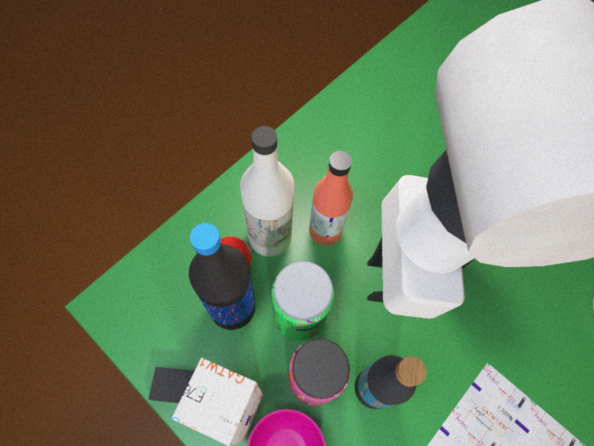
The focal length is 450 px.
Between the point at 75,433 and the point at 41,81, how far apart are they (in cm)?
136.4

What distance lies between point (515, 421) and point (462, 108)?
61.2 centimetres

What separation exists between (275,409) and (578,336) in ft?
1.669

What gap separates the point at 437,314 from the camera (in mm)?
405

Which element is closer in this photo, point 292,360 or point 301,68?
point 292,360

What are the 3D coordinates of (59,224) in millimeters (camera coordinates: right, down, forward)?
(-837, 4, 1592)

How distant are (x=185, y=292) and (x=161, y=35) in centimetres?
158.7

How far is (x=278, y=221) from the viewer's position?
2.174 ft

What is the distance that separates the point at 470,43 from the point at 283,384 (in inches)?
22.69

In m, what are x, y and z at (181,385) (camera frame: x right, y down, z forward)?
(-0.172, 0.242, 0.674)

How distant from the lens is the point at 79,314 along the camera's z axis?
2.419 feet

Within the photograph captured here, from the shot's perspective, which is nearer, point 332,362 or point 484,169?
point 484,169

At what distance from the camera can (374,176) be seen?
86.2 cm

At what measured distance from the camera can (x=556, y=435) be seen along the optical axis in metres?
0.683

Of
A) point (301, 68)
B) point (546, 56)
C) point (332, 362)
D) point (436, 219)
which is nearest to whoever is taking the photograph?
point (546, 56)

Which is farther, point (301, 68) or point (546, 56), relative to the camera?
point (301, 68)

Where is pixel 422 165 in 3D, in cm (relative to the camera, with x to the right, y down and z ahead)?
(24.2, -11.1, 87.6)

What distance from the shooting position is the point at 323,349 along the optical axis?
1.953ft

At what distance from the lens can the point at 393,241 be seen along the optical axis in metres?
0.411

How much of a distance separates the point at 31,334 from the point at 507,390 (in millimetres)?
1378

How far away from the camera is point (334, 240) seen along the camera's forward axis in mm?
787

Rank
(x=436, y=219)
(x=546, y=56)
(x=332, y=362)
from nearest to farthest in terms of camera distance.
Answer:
(x=546, y=56) → (x=436, y=219) → (x=332, y=362)

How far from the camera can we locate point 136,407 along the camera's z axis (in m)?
1.354
